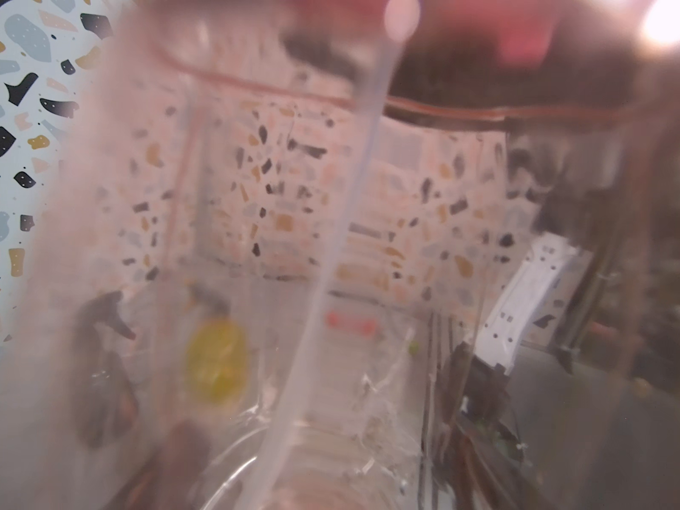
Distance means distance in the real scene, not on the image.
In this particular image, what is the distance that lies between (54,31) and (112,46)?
83mm

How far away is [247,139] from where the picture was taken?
0.632 m

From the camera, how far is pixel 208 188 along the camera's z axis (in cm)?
61.9

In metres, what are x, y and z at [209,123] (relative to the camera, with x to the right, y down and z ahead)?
(-0.276, -0.257, 0.599)

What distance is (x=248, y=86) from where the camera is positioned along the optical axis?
0.607 meters

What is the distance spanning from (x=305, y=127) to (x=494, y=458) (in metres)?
0.646

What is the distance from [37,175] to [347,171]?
58.8cm

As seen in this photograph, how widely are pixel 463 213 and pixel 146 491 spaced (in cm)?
62.0

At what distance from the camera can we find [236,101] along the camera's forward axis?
2.001 feet

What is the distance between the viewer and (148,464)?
2.66 inches

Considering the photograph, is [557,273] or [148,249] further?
[148,249]

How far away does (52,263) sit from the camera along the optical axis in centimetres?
49.9

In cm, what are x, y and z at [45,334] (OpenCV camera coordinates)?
(-50.7, 12.8, 46.2)

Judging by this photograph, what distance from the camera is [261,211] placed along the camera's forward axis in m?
0.667

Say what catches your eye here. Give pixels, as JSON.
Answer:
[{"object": "yellow bottle", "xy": [217, 359]}]

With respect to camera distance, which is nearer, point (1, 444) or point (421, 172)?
point (1, 444)

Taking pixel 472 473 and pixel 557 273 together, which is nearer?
pixel 472 473

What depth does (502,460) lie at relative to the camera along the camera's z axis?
7.1cm
